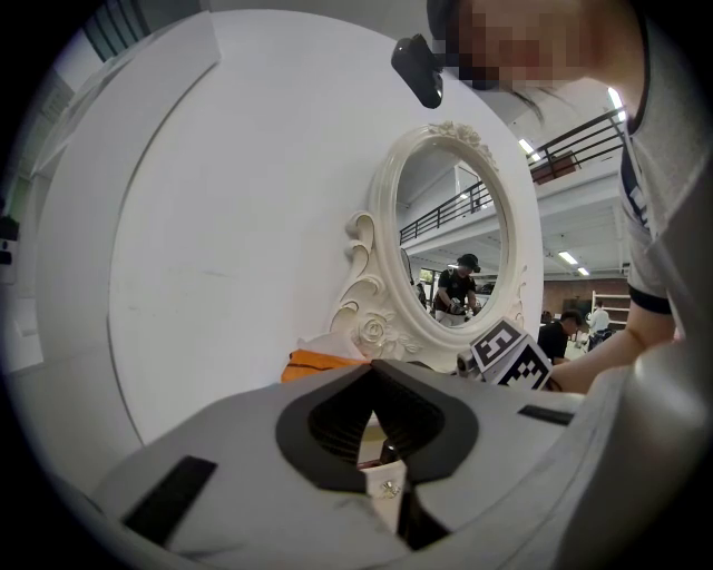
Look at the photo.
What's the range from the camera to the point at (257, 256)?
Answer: 11.9 in
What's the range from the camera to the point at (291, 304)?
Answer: 12.5 in
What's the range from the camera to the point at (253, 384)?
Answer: 11.9 in
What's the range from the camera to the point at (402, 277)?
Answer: 13.4 in
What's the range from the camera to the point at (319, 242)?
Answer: 12.8 in
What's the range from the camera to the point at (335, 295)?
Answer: 13.0 in
